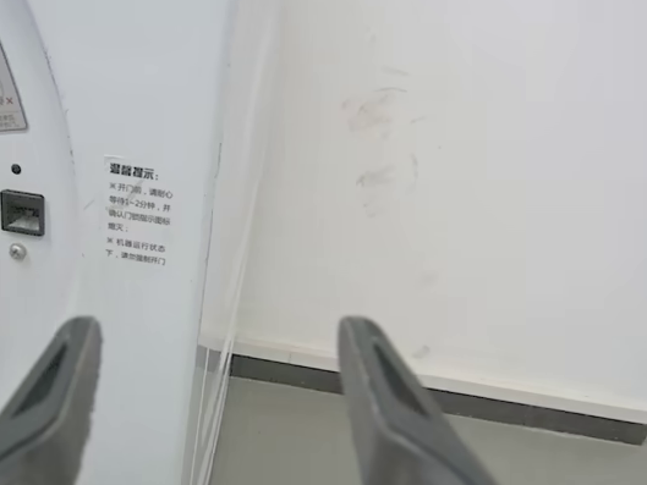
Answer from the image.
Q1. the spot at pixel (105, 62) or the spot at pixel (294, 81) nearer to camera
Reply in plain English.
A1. the spot at pixel (105, 62)

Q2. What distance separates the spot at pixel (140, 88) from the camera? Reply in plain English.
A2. The camera is 10 inches from the spot at pixel (140, 88).

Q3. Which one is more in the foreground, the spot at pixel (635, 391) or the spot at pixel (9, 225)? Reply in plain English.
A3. Should be the spot at pixel (9, 225).

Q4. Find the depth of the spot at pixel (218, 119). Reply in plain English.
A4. Roughly 10 inches.

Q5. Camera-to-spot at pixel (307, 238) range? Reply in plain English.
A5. Approximately 37 inches.

